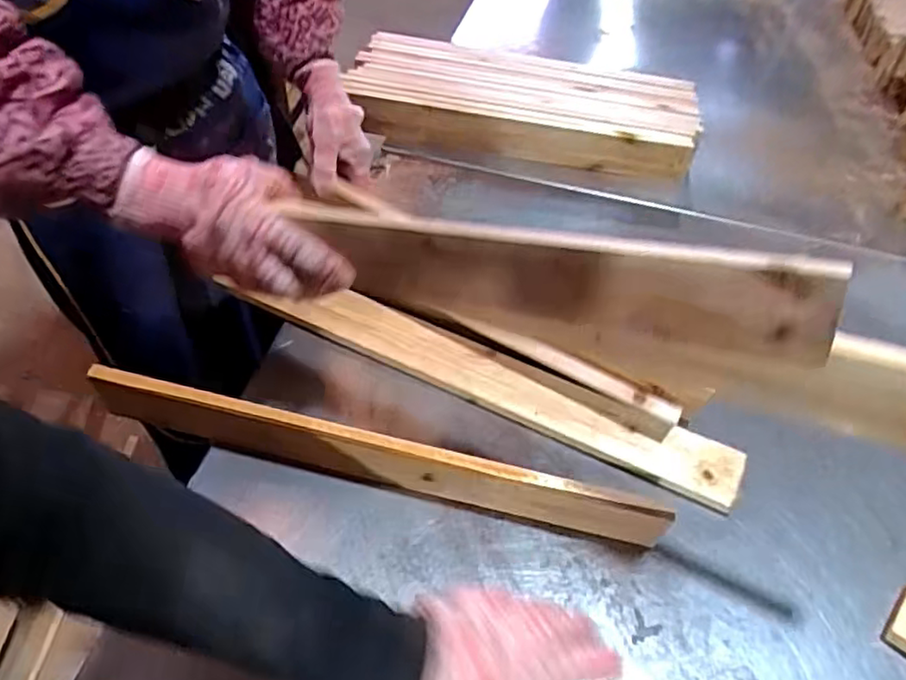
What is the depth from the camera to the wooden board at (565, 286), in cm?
41.7
